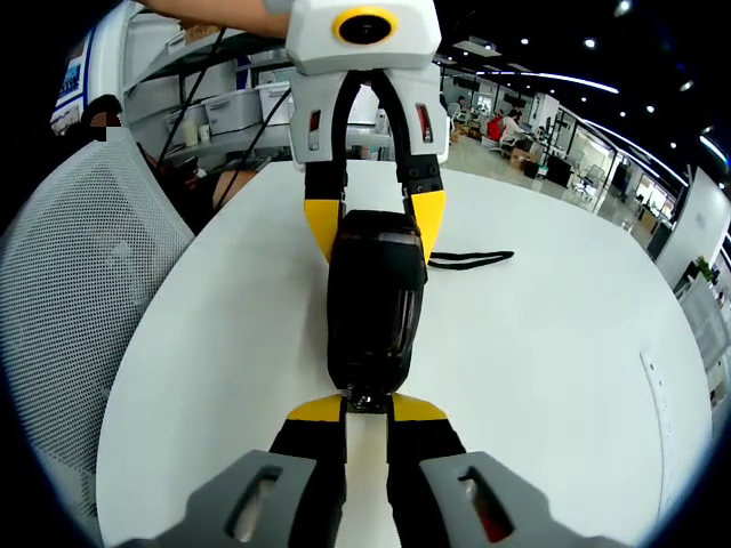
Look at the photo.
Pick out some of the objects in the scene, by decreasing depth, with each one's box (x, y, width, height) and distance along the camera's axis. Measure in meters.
1. cardboard box: [509, 148, 28, 23], 3.288 m
2. metal shelf: [167, 124, 225, 39], 0.813 m

